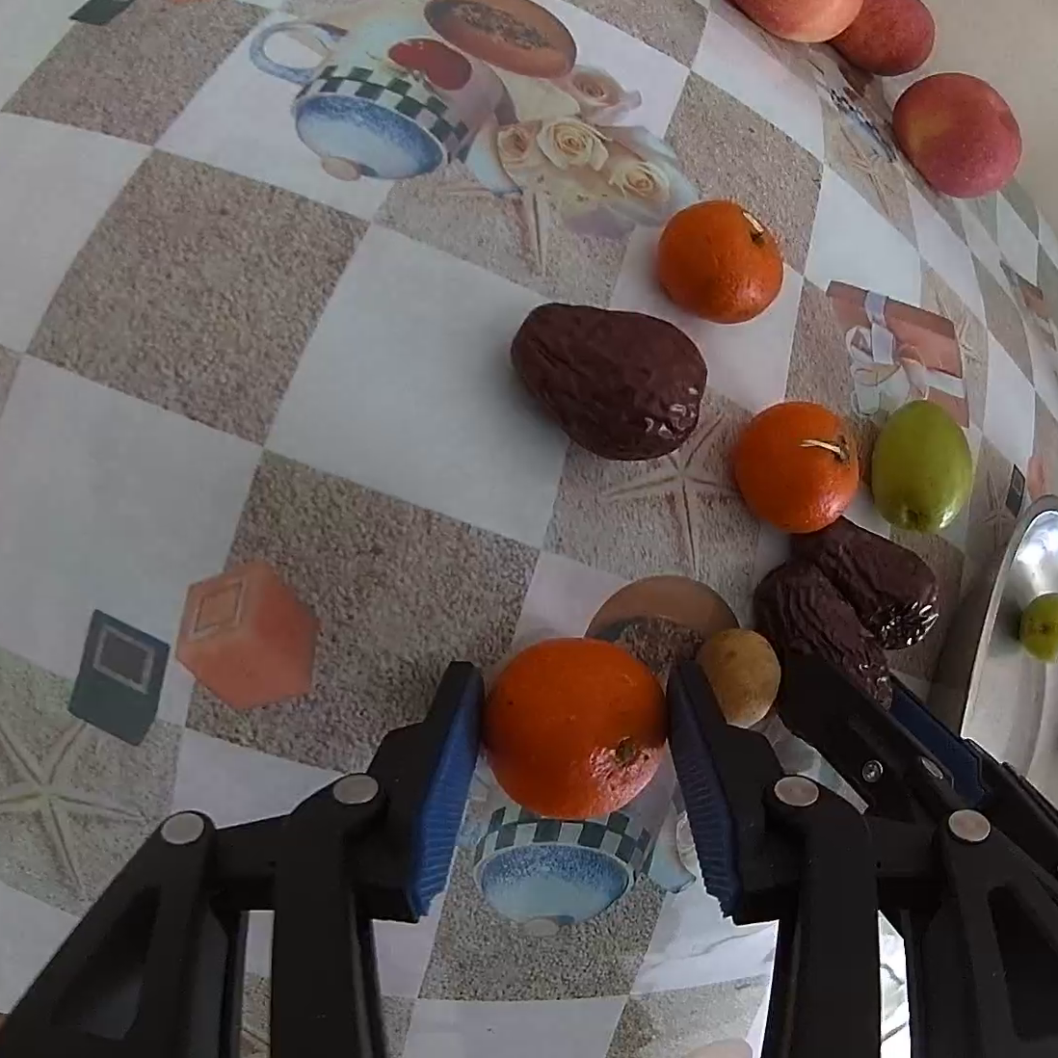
In the image, the larger green fruit at <919, 476> is, relative to the small round tan fruit at <742, 668>, on the right.
The dark brown fruit at <624, 381> is offset from the larger green fruit at <919, 476>, in the camera's directions, by 0.10 meters to the left, 0.01 meters up and 0.05 meters back.
Which way the orange at <570, 716> moves to reach the larger green fruit at <919, 476>, left or right in the image: right.
versus the orange at <570, 716>, the larger green fruit at <919, 476> in camera depth: farther
